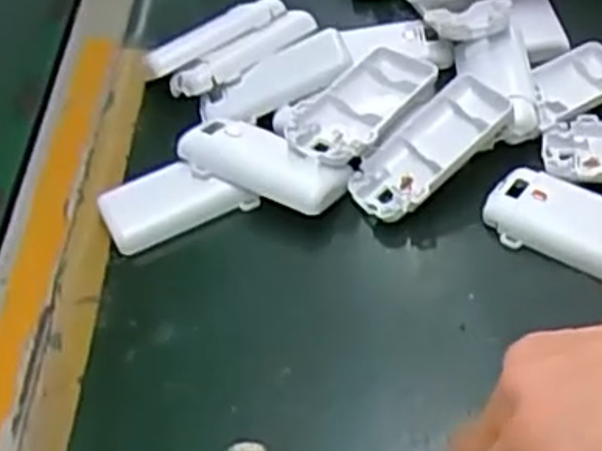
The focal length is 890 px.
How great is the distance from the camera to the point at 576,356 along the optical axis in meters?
0.262

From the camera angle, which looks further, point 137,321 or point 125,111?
point 125,111

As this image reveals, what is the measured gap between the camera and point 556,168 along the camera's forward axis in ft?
1.513

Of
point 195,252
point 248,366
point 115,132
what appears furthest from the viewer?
point 115,132

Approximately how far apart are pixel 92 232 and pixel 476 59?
242mm

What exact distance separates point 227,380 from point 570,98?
0.247m

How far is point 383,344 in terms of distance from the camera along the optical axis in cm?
42.3

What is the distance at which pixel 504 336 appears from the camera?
16.23 inches

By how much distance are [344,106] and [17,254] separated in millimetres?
192

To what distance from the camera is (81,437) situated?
0.420 metres

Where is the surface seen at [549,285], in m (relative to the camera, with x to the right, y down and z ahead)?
(0.124, 0.030, 0.428)

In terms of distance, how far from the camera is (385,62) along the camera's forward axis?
21.15 inches

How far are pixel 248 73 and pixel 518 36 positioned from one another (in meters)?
0.167

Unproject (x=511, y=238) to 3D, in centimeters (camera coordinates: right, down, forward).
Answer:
(10.8, 0.7, 44.7)

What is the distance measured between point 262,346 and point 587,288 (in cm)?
16.0

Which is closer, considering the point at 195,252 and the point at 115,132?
the point at 195,252

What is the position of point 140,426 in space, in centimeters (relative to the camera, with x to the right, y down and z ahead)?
(-7.0, 9.1, 41.7)

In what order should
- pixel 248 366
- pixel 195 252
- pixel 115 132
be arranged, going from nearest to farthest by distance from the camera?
pixel 248 366
pixel 195 252
pixel 115 132

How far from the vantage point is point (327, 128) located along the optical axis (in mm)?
513

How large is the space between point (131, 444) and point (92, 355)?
0.058 meters

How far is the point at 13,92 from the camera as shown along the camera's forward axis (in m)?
1.205

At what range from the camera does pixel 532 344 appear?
0.901 ft
